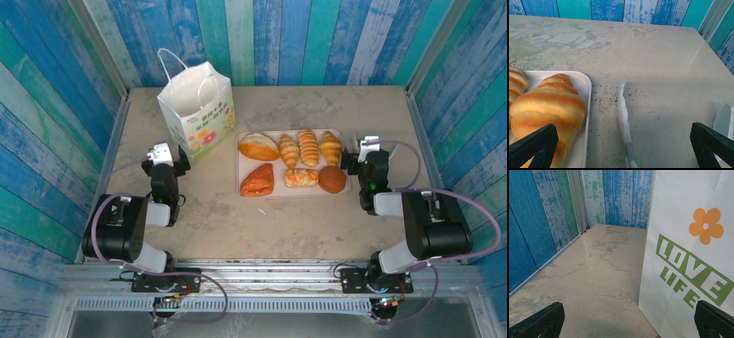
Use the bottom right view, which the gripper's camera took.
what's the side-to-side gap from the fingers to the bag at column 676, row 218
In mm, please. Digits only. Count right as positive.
38
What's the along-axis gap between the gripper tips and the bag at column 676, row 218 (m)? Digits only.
0.051
